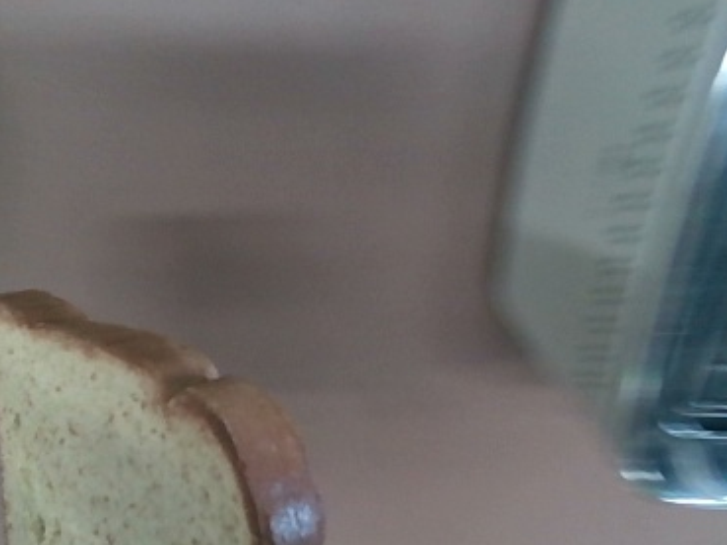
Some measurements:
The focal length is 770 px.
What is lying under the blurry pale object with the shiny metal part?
A plain pinkish-brown surface
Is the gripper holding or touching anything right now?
I can't tell, because no gripper fingers are clearly visible in the photo.
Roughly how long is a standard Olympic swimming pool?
An Olympic swimming pool is 50 metres long.
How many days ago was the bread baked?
Can't tell from the photo
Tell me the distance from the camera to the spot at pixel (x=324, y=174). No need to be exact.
Approximately 433 mm.
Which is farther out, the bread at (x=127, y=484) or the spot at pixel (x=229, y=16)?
The spot at pixel (x=229, y=16).
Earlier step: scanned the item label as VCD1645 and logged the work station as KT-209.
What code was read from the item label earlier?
VCD1645
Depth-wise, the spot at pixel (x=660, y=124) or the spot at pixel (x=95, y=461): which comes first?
The spot at pixel (x=95, y=461).
